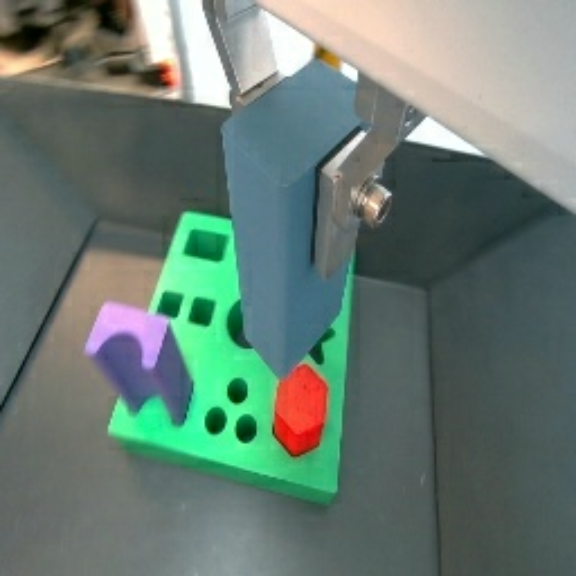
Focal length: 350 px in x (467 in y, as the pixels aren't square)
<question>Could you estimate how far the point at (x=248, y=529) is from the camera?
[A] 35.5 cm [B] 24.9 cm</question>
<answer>A</answer>
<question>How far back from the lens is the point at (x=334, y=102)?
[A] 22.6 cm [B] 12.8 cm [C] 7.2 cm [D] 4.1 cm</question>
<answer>B</answer>
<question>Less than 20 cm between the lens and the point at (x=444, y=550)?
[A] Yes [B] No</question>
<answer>B</answer>
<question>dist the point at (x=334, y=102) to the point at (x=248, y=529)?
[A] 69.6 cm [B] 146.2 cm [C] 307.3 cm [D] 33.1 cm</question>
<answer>D</answer>
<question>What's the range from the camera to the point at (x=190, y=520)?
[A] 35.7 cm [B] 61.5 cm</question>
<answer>A</answer>
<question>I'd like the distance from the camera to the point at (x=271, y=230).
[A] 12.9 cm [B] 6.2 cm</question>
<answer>A</answer>
